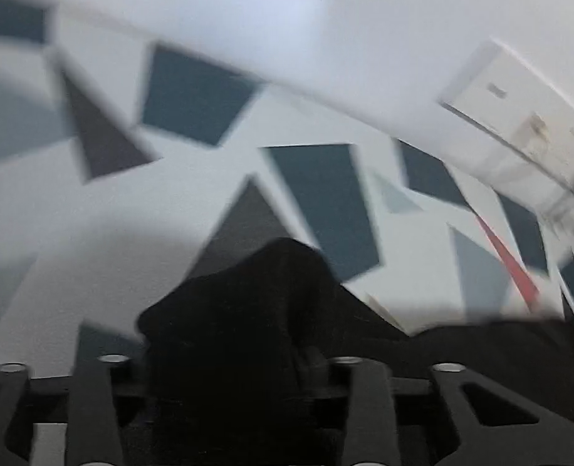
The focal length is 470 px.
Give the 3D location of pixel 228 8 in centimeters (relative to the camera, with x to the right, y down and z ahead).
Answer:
(-4.6, -19.2, 36.2)

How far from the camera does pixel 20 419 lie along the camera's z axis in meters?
0.072

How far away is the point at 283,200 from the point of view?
0.336m

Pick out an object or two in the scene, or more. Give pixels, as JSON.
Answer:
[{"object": "black garment", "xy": [247, 316]}]

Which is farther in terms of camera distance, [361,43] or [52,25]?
[361,43]

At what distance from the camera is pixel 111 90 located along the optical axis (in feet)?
1.008

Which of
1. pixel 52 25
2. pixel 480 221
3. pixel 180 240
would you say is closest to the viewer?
pixel 180 240

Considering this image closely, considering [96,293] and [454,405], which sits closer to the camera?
[454,405]

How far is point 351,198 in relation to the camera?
38.1 centimetres

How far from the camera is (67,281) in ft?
0.713

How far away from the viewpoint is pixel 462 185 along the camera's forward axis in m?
0.513

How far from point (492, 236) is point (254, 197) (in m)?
0.304

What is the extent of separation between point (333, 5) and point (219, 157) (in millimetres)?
177

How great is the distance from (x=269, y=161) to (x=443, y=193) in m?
0.220

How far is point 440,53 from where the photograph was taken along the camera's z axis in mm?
417

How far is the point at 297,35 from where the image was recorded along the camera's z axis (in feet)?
1.286

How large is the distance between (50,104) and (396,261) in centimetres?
28.3

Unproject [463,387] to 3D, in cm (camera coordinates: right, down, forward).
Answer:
(3.8, 3.3, 9.0)
